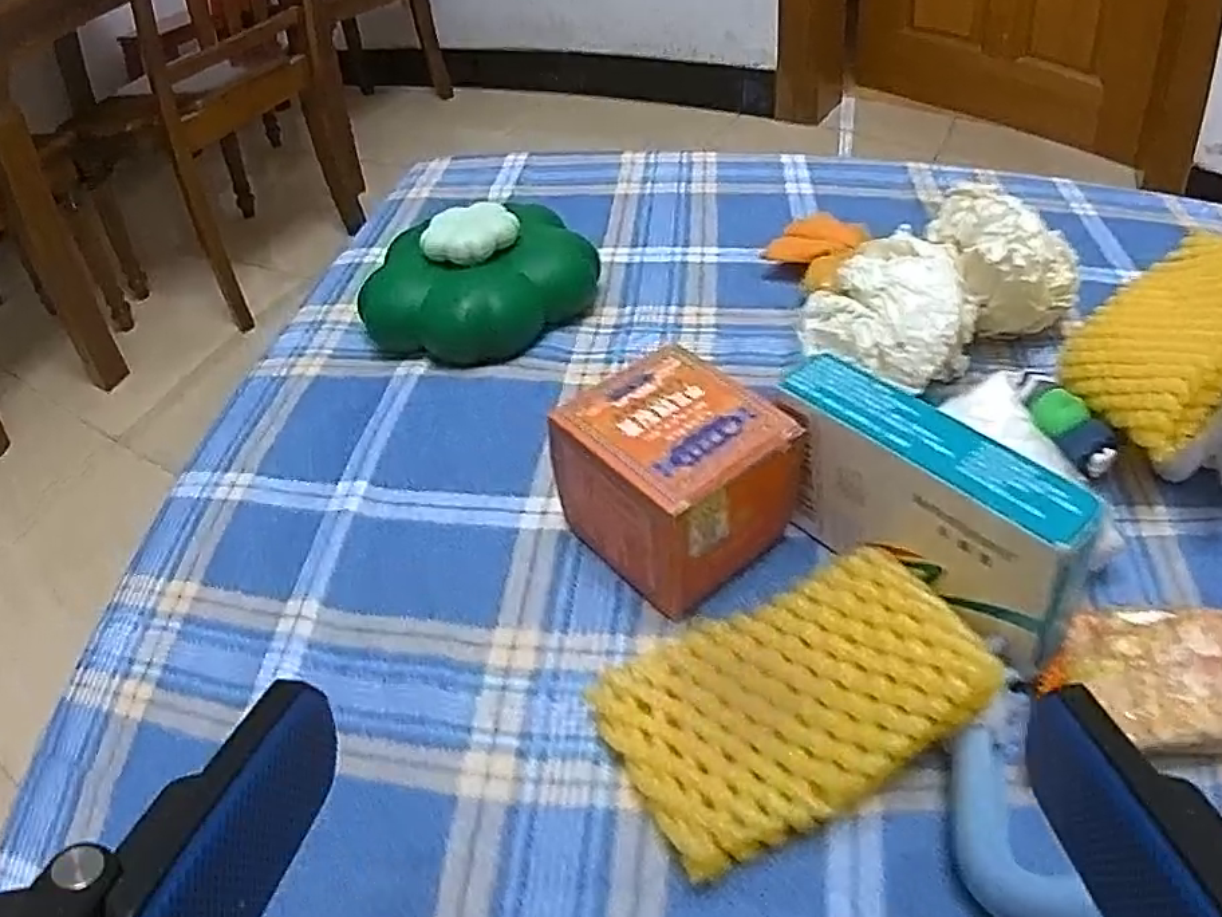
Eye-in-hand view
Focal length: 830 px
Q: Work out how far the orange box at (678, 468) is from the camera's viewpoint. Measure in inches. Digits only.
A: 7.6
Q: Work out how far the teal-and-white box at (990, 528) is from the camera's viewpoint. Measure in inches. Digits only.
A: 6.7
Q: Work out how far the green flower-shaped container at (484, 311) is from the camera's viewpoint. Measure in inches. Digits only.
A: 11.3
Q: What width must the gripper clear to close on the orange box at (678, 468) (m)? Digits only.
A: 0.062
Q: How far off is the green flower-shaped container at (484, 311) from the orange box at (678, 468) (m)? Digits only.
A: 0.128
